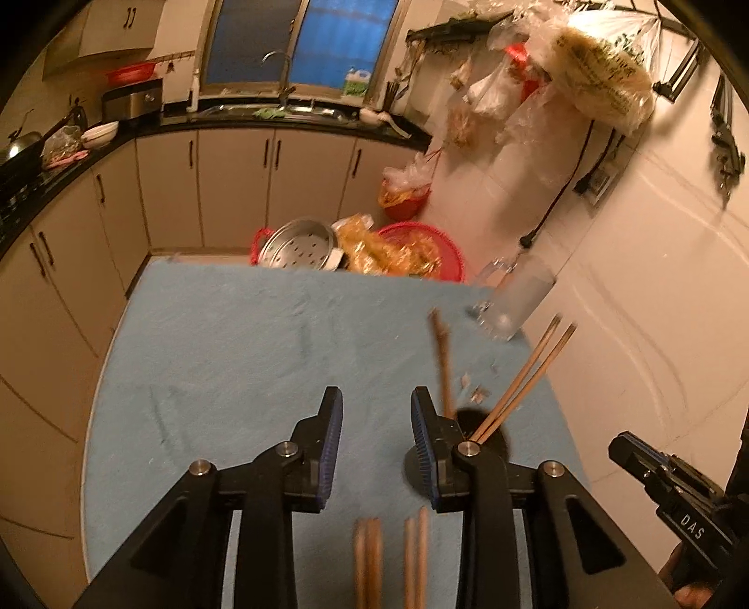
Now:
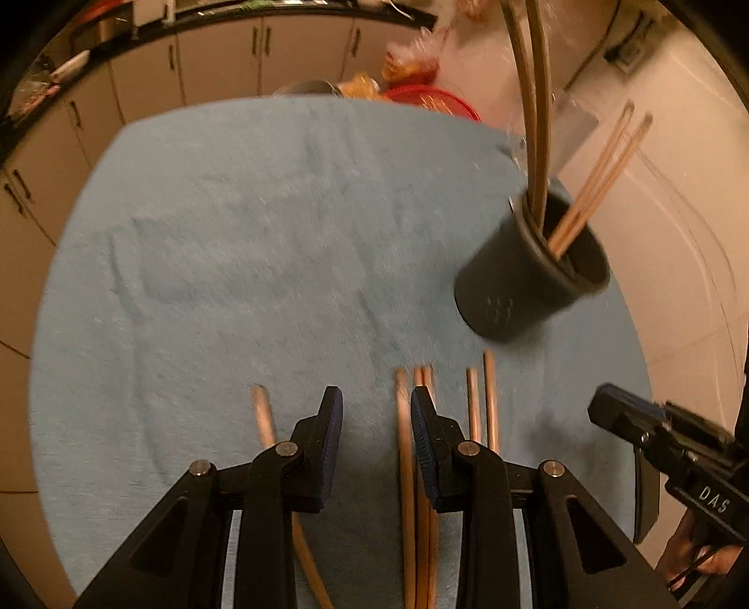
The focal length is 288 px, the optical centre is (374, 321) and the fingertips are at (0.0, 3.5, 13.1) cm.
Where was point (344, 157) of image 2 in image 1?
[330, 349]
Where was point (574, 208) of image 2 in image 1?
[492, 414]
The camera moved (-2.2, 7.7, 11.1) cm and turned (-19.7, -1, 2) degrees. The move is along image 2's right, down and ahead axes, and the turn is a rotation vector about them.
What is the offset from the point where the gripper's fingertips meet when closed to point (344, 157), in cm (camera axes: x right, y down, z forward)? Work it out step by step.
Match in image 1: (330, 349)
Lens distortion: too large to triangulate
Estimated depth ≈ 25.9 cm
Right of the camera ≈ -3.1 cm
Down from the camera ≈ -16.8 cm
From the fingertips = (right, down, depth) - fingertips = (-3.1, -16.8, 25.9) - (0.0, 3.5, 13.1) = (-3.1, -20.3, 12.8) cm
Between the fingers? no
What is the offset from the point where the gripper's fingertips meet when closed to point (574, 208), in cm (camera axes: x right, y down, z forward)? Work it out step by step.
Match in image 1: (492, 414)
Lens distortion: too large to triangulate
Estimated depth ≈ 15.2 cm
Right of the camera ≈ 13.8 cm
Down from the camera ≈ -7.8 cm
From the fingertips = (right, down, depth) - fingertips = (13.8, -7.8, 15.2) - (0.0, 3.5, 13.1) = (13.8, -11.3, 2.1) cm
Between the fingers? no
